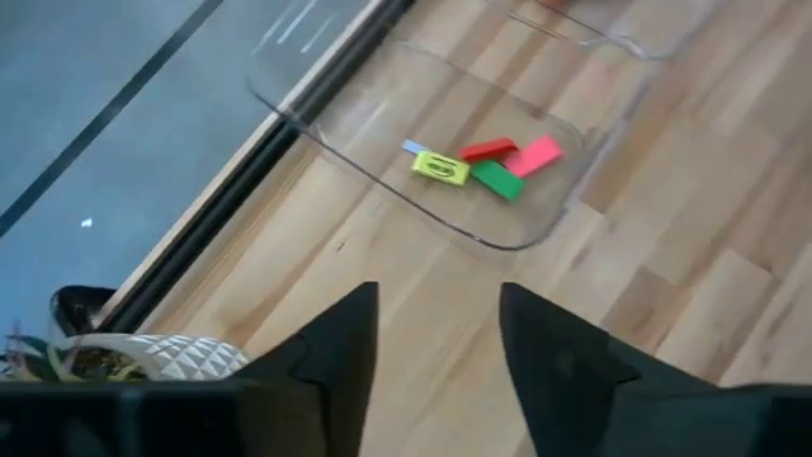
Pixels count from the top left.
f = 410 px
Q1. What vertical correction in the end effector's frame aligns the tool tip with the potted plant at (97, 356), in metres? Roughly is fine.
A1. 0.10 metres down

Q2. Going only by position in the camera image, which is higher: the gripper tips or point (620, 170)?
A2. Point (620, 170)

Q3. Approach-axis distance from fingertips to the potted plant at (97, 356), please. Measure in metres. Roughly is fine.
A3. Approximately 0.11 metres

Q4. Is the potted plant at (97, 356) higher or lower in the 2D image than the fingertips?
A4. Lower

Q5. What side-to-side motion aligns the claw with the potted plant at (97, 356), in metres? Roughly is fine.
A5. 0.20 metres left

